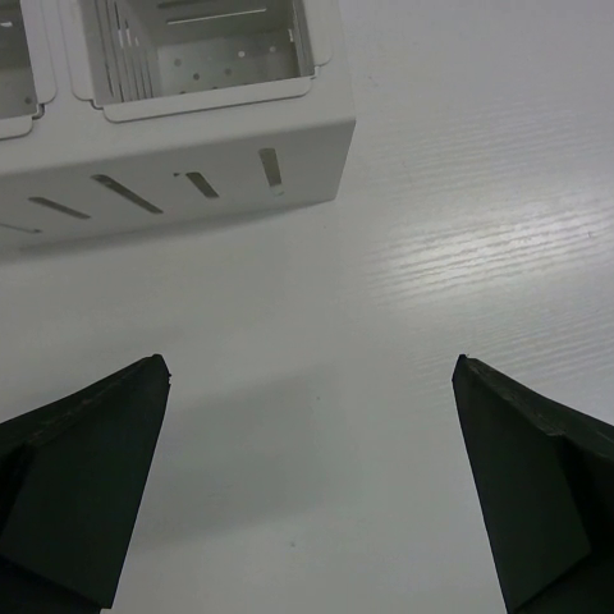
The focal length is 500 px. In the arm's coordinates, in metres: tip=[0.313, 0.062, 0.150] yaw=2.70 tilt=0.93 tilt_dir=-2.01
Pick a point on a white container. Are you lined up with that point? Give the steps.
White container: pixel (77, 118)
Going straight down, the gripper lands at: (318, 354)
Gap right in the image ≈ -0.075 m
Gap up in the image ≈ 0.082 m
Image right, in the arm's axes = (cos(yaw), sin(yaw)) = (cos(2.70), sin(2.70)) = (-0.904, 0.427)
Image up, in the arm's axes = (-sin(yaw), cos(yaw)) = (-0.427, -0.904)
Move = gap right × image right + gap up × image up = -0.075 × (-0.904, 0.427) + 0.082 × (-0.427, -0.904) = (0.033, -0.106) m
New position = tip + move = (0.313, 0.062) + (0.033, -0.106) = (0.346, -0.044) m
Length of the move = √(0.033² + (-0.106)²) = 0.111 m
Lined up (within 0.02 m)? 0.111 ≥ 0.02, so no
